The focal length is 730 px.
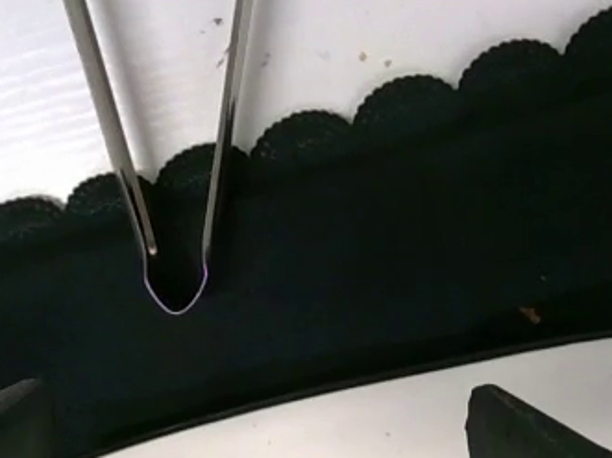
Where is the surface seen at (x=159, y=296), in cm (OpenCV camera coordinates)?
(-5.3, 2.5, 26.2)

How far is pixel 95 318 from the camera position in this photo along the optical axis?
26.3 centimetres

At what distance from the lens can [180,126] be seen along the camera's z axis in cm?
26.8

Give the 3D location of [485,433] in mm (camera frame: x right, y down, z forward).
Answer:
(34, 39, 137)

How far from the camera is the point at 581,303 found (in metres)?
0.258

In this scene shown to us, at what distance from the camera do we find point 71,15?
267mm

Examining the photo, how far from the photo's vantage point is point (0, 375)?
0.866 feet

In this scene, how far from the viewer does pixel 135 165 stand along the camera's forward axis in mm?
269

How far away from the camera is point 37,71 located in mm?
268

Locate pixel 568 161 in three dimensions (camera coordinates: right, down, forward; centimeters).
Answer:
(9.0, -2.3, 25.6)

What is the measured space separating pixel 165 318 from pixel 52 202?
0.061m

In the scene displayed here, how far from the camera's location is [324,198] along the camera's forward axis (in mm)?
259

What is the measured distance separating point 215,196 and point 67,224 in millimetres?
56

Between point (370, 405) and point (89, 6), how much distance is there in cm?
17.4

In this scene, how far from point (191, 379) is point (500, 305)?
115 mm

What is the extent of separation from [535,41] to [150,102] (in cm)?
13.7

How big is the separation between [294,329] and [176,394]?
1.98 inches

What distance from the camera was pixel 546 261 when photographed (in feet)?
0.846
